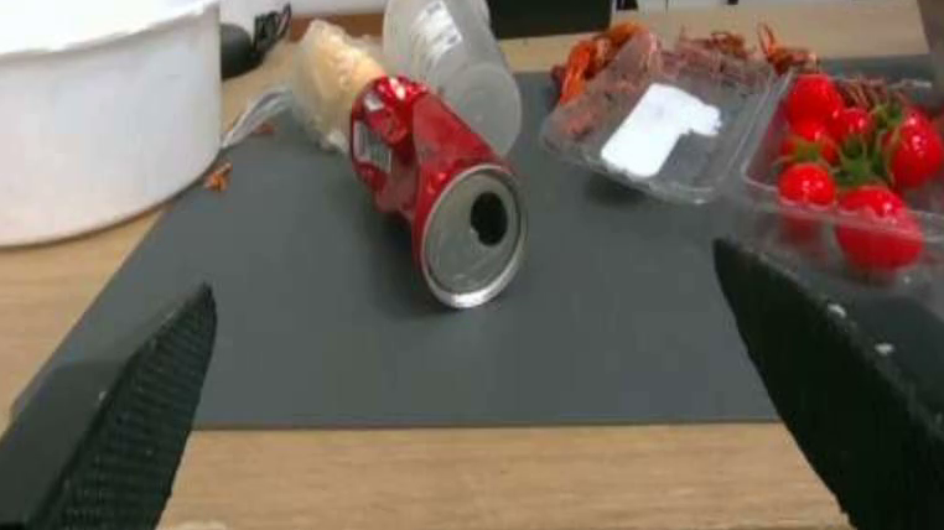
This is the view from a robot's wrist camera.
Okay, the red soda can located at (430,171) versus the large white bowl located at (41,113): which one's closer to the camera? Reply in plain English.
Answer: The red soda can is the nearer one.
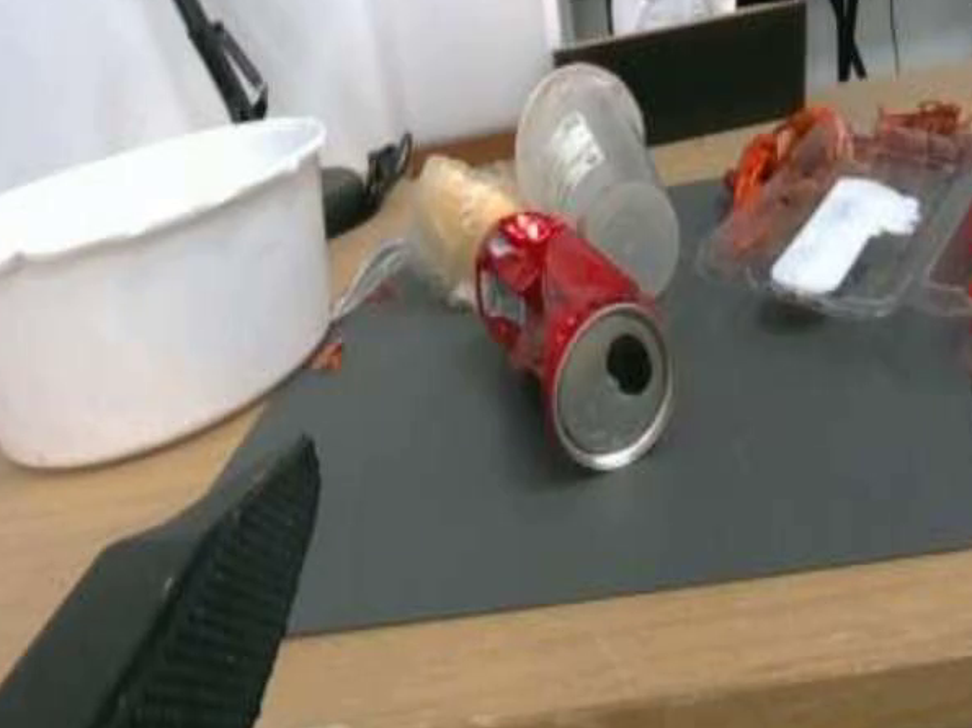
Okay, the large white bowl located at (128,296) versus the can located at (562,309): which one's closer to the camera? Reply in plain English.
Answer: The can is the nearer one.
